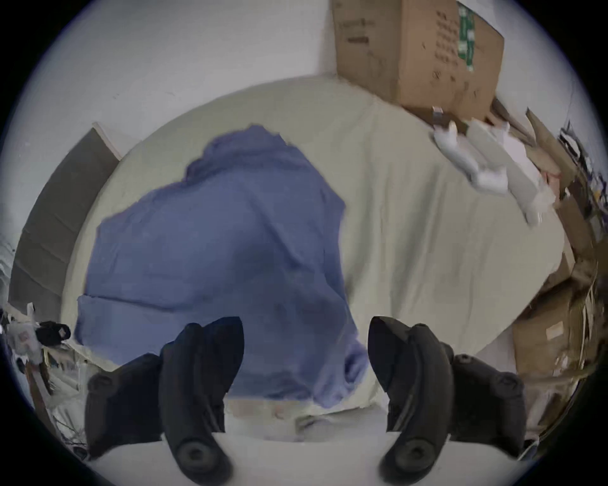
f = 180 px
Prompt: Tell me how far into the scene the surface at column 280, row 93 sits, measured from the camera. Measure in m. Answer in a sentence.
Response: From the viewpoint of this photo, the surface at column 280, row 93 is 0.573 m away.

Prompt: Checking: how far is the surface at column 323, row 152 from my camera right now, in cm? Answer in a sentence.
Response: The camera is separated from the surface at column 323, row 152 by 31.9 cm.

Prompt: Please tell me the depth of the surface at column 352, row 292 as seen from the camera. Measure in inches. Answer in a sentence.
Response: Measured from the camera, the surface at column 352, row 292 is 7.6 in away.

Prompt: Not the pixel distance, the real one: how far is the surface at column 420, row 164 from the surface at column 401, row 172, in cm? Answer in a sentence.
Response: From the surface at column 420, row 164 to the surface at column 401, row 172 it is 6.5 cm.

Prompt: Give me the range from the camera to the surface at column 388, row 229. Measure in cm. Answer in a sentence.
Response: The estimated depth of the surface at column 388, row 229 from the camera is 22.6 cm.

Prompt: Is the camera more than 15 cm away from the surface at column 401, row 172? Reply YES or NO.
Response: YES

